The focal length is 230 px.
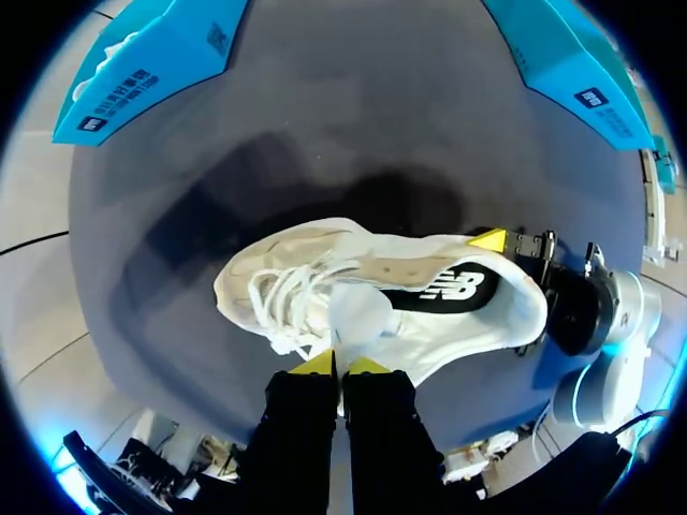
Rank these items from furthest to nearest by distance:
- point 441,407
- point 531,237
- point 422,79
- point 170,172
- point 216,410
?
point 216,410
point 441,407
point 170,172
point 422,79
point 531,237

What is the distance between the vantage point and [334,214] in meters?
0.219

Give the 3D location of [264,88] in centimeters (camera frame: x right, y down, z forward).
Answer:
(-8.7, -19.8, 19.0)

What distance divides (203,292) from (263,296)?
14.4 cm

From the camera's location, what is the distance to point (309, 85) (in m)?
0.189

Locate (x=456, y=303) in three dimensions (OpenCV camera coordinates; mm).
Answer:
(108, 38, 191)

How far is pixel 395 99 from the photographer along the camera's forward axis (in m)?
0.188

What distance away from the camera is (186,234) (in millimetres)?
232

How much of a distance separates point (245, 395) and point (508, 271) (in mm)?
362

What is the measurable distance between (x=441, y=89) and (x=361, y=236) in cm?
19.9

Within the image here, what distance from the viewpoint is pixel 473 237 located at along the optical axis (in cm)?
18.2

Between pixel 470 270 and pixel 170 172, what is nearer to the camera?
pixel 470 270

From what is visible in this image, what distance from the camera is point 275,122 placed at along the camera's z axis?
0.657ft

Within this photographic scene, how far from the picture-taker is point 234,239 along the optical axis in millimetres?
230

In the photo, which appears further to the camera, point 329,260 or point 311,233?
point 311,233

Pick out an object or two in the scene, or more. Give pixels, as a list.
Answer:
- laces (283, 302)
- white tongue (360, 312)

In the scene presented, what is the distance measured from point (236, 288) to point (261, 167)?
0.126 m

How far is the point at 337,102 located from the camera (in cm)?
19.3
